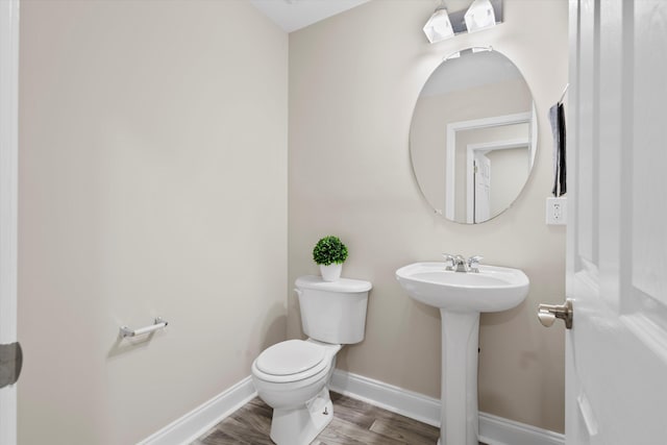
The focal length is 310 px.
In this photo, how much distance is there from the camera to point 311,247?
2254 millimetres

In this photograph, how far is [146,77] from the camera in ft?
4.84

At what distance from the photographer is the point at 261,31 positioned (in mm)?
2111

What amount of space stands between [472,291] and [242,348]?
144cm

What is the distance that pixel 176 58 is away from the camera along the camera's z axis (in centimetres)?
161

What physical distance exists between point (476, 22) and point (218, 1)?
56.9 inches

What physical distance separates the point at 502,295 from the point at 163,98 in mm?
1801

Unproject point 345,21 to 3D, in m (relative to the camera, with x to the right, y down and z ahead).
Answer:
(0.08, -1.34, 2.09)

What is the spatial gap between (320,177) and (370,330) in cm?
108

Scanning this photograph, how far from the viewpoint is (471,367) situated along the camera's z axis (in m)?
1.52

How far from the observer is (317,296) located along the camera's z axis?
195 centimetres

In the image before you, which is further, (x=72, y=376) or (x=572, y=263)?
(x=72, y=376)

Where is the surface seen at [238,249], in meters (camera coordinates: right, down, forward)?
(-0.60, 0.17, 1.97)

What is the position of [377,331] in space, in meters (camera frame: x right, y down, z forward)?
(0.28, 0.70, 2.01)

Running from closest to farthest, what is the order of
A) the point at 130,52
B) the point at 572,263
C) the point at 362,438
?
1. the point at 572,263
2. the point at 130,52
3. the point at 362,438

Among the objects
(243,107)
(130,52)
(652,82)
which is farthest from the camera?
(243,107)

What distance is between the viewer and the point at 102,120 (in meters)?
1.32

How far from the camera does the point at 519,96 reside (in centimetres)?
160

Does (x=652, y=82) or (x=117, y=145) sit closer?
(x=652, y=82)

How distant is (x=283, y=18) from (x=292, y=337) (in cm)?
227

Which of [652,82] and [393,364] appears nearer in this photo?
[652,82]

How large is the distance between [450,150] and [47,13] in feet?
6.16

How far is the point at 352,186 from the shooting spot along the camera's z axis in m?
2.08
